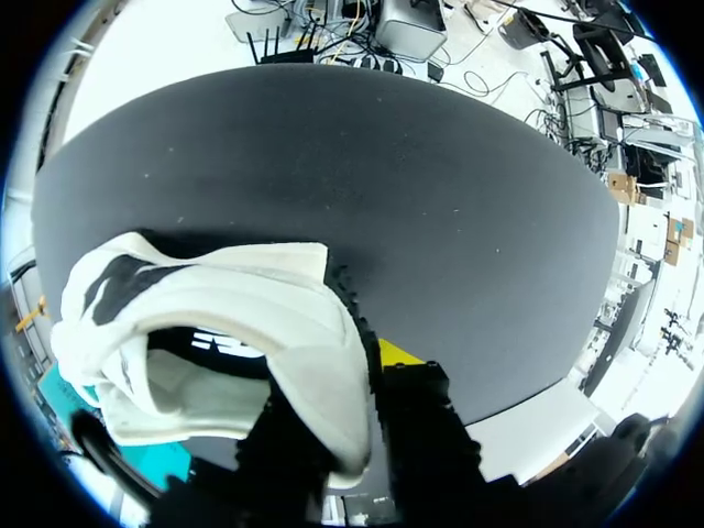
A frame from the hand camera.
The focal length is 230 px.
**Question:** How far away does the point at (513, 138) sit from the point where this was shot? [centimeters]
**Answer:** 15.3 cm

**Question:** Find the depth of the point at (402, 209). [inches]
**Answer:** 6.2 in

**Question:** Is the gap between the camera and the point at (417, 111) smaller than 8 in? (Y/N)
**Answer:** Y

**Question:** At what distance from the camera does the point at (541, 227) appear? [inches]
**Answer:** 7.1 in

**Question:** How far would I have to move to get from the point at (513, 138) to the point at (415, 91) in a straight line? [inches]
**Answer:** 4.0 in

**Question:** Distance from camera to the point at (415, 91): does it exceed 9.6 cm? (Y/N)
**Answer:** Y

